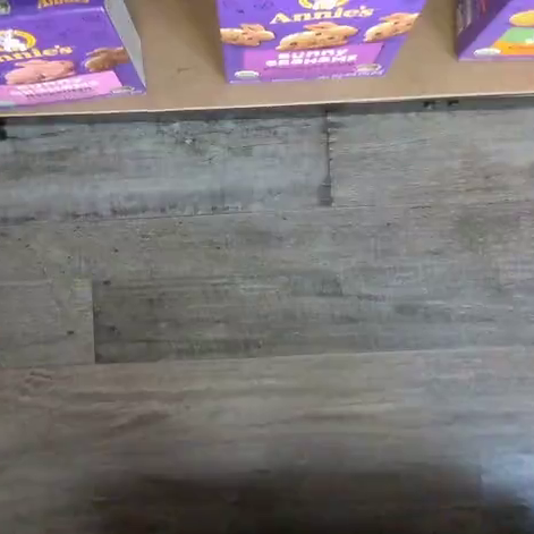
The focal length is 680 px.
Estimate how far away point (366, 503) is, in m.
0.654
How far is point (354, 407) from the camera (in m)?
0.657
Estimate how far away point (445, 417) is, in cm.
65.2
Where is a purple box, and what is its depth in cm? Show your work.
Pixel: (276, 40)
Edges: (222, 41), (404, 41)
Size in pixels = 404 - 222 = 182 px
Real size ~ 13.8 cm
Distance = focal length * real size / size in pixels = 680 * 13.8 / 182 = 51.6 cm
